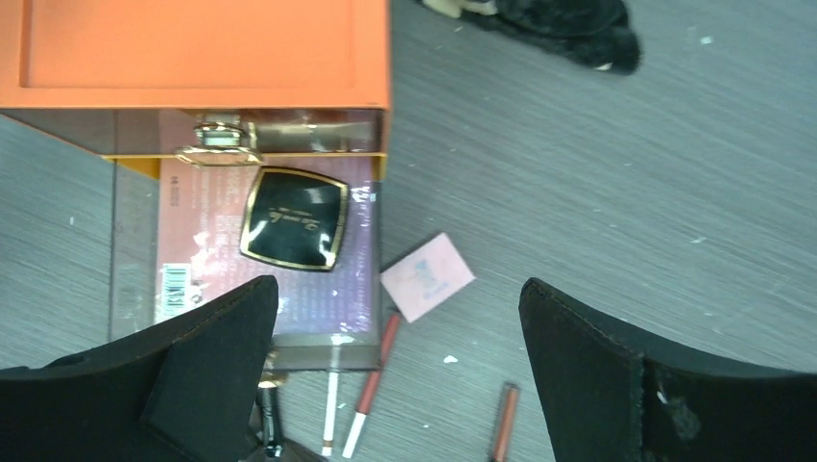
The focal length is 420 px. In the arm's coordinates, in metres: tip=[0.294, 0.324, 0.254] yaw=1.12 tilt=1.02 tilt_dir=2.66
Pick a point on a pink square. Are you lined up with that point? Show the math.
Pink square: pixel (430, 274)
Where the gripper would land if it went straight down: (385, 292)
Error right in the picture ≈ 0.040 m
Error up in the picture ≈ 0.016 m
Picture right, in the arm's axes = (cos(yaw), sin(yaw)) = (cos(1.12), sin(1.12)) = (0.436, 0.900)
Picture up, in the arm's axes = (-sin(yaw), cos(yaw)) = (-0.900, 0.436)
Move = error right * picture right + error up * picture up = 0.040 * (0.436, 0.900) + 0.016 * (-0.900, 0.436) = (0.003, 0.043) m
Goal = tip + move = (0.294, 0.324) + (0.003, 0.043) = (0.297, 0.367) m
Distance to move = sqrt(0.003^2 + 0.043^2) = 0.043 m
Lined up (within 0.02 m)? 0.043 >= 0.02, so no
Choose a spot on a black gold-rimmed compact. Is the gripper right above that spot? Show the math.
Black gold-rimmed compact: pixel (296, 211)
Where the gripper would land if it went straight down: (385, 292)
Error right in the picture ≈ -0.060 m
Error up in the picture ≈ 0.051 m
Picture right, in the arm's axes = (cos(yaw), sin(yaw)) = (cos(1.12), sin(1.12)) = (0.436, 0.900)
Picture up, in the arm's axes = (-sin(yaw), cos(yaw)) = (-0.900, 0.436)
Move = error right * picture right + error up * picture up = -0.060 * (0.436, 0.900) + 0.051 * (-0.900, 0.436) = (-0.072, -0.032) m
Goal = tip + move = (0.294, 0.324) + (-0.072, -0.032) = (0.222, 0.292) m
Distance to move = sqrt((-0.072)^2 + (-0.032)^2) = 0.079 m
Lined up (within 0.02 m)? 0.079 >= 0.02, so no
